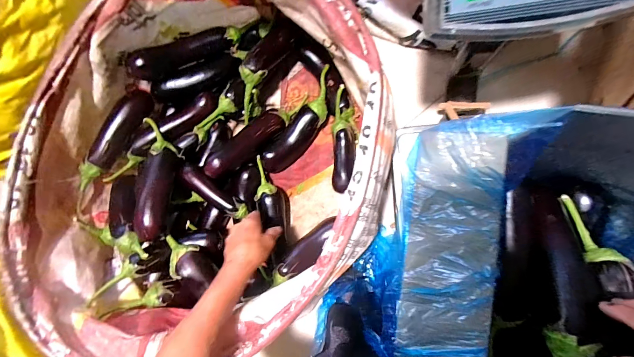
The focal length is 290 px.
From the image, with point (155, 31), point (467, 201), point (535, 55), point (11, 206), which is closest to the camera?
point (467, 201)

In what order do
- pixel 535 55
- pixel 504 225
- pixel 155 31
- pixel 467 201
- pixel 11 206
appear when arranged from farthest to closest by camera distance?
1. pixel 535 55
2. pixel 155 31
3. pixel 11 206
4. pixel 504 225
5. pixel 467 201

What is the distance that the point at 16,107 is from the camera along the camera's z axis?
0.502 metres

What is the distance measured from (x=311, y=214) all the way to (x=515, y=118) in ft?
1.425

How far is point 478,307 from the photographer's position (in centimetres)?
28.1

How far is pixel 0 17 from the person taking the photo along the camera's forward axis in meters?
0.436

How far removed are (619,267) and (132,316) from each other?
67.5 cm

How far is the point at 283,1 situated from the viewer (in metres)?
0.457

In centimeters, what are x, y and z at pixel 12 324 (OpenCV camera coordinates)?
(-45.0, 21.5, 43.2)

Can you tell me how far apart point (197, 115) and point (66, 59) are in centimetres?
21.8

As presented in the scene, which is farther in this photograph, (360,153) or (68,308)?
(68,308)

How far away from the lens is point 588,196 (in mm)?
368

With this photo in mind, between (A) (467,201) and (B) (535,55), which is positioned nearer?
(A) (467,201)

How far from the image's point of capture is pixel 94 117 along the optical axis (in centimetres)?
55.5

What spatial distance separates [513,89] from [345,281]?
52.9cm

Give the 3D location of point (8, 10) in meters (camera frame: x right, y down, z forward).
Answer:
(-0.468, -0.254, 0.443)

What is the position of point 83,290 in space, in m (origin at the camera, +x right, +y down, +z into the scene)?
(-0.396, 0.190, 0.496)

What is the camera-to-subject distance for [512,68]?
605mm

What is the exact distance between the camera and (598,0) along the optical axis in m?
0.304

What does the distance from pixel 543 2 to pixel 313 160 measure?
17.39 inches

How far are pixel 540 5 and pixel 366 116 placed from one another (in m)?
0.213

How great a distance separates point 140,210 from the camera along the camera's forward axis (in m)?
0.504

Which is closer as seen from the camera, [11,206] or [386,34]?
[11,206]
